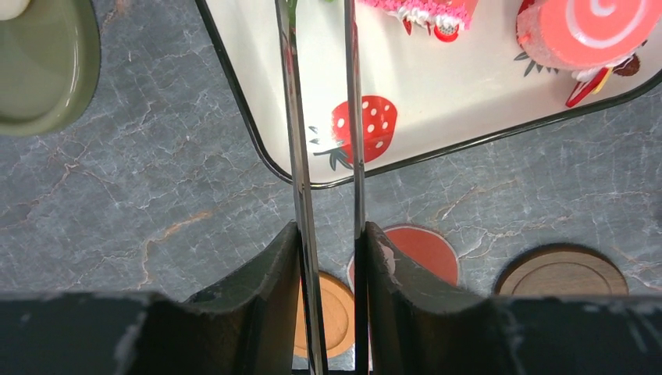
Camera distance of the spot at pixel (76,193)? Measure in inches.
11.9 in

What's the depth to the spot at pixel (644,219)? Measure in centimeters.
22.7 cm

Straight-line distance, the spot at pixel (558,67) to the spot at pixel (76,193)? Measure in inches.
15.2 in

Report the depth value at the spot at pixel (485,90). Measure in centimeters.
21.5 cm

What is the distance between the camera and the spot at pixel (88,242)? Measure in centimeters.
31.7 cm

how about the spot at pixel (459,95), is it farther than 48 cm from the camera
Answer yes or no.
No

